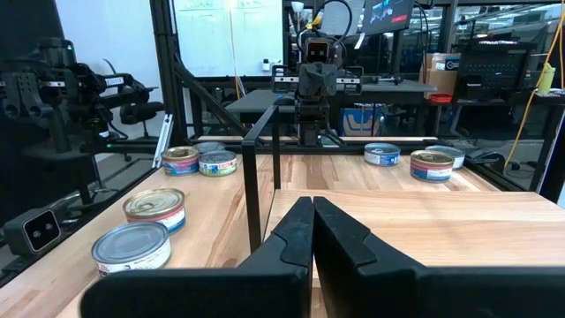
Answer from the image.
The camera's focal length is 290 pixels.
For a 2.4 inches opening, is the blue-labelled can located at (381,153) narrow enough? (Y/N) N
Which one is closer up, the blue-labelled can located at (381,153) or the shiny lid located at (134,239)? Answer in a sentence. Between the blue-labelled can located at (381,153) and the shiny lid located at (134,239), the lens is nearest to the shiny lid.
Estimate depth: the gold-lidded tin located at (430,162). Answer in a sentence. Measured from the camera, the gold-lidded tin located at (430,162) is 58.2 centimetres away.
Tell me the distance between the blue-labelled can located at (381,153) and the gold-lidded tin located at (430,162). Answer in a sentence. A straight line from the blue-labelled can located at (381,153) to the gold-lidded tin located at (430,162) would be 12.1 centimetres long.
